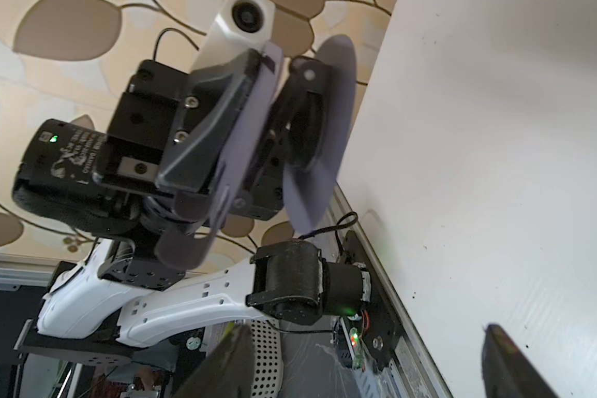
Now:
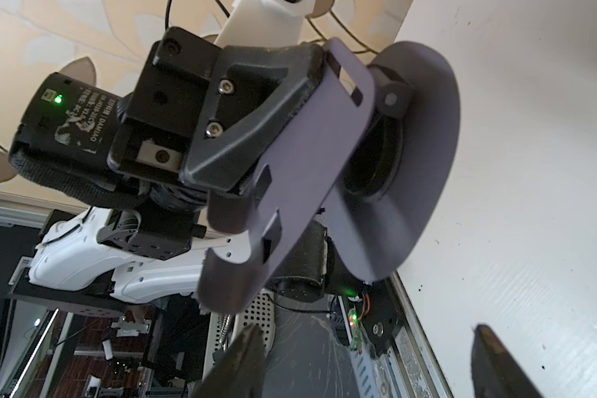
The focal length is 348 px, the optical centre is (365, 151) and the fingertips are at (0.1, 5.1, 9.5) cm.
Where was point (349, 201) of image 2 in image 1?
[296, 177]
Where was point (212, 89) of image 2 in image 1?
[180, 106]
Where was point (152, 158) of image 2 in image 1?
[131, 170]
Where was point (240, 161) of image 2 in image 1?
[203, 158]
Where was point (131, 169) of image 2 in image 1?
[113, 181]
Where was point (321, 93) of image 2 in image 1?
[259, 87]
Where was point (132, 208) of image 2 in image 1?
[125, 234]
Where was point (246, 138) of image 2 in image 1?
[204, 136]
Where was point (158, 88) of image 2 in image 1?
[134, 110]
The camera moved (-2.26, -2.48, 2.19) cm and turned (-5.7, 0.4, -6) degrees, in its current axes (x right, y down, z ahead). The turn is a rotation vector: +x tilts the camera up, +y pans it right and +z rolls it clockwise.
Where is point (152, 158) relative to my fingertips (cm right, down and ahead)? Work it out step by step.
Match in image 1: (131, 170)
Lens distortion: small
Corrected for the turn = (131, 170) rotated by (5.7, -0.4, 6) degrees = (128, 111)
Disparity in y = 111 - 158 = -47 px
Pixels from centre = 111 - 151 = -40 px
Depth = (focal length × move down - pixels from centre × move ahead) / disparity = (348 × (-2.48) - (-40) × 2.19) / (-47) = (-863.04 - (-87.6)) / (-47) = -775.44 / (-47) = 16.5 cm
Right of the camera = (x - centre x) × depth / focal length = (152 - 365) × 16.5 / 348 = -10.1 cm
Down from the camera = (y - centre y) × depth / focal length = (158 - 151) × 16.5 / 348 = 0.3 cm
Offset = (right, down, depth) - fingertips = (-10.1, 0.3, 16.5) - (0.1, 5.1, 9.5) = (-10.2, -4.8, 7.0) cm
Is that point where the fingertips would close? no
